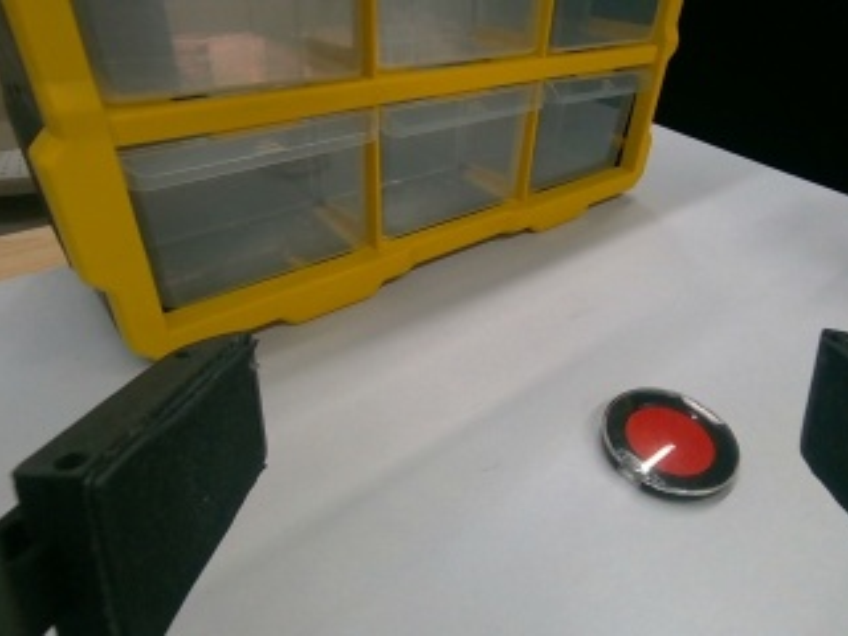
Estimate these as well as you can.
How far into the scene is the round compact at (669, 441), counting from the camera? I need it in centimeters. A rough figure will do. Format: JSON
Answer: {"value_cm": 26}
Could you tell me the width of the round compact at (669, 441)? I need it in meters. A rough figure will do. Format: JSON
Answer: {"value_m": 0.06}
